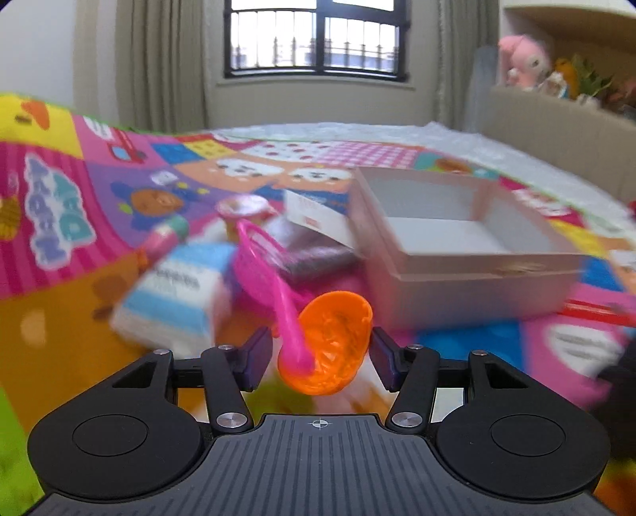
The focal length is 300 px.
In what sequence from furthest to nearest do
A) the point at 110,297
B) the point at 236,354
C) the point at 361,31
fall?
the point at 361,31, the point at 110,297, the point at 236,354

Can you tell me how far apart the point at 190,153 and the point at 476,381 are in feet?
2.015

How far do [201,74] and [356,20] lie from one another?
3.838 ft

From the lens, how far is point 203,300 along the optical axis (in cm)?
17.6

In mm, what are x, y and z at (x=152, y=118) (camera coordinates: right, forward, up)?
(-1056, 1517, 925)

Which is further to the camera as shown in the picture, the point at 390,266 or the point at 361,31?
the point at 361,31

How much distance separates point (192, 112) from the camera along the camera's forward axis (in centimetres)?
157.7

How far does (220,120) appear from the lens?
1.759 meters

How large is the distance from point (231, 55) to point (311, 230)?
1.957 meters

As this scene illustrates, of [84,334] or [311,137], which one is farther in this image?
[311,137]

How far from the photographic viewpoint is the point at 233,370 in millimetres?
93

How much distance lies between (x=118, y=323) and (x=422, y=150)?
2.271 feet

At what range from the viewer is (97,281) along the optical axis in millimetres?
232

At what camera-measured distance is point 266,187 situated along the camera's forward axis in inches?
17.83

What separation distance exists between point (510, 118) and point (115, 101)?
198.3cm

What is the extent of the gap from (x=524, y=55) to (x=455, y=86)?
85.7 centimetres

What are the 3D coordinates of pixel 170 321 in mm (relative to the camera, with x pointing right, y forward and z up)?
(-93, 168, -36)

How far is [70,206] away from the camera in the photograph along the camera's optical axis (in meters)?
0.251

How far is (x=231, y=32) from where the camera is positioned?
1.487 meters

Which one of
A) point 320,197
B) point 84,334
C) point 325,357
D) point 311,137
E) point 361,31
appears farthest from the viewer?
point 361,31

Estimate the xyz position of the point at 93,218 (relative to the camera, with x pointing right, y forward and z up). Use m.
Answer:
(-0.270, 0.278, 0.054)

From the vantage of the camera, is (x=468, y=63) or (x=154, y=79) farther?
(x=468, y=63)

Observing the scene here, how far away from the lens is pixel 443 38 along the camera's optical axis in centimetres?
161.8
